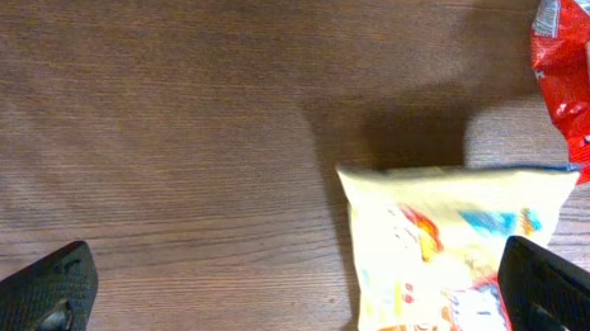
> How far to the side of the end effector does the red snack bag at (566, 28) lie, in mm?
Right by 145 mm
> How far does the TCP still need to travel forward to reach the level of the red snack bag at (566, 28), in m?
0.150 m
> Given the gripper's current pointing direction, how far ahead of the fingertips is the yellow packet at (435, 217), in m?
0.103 m
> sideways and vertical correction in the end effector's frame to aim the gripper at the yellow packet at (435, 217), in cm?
Right by 7.3 cm / down by 7.3 cm
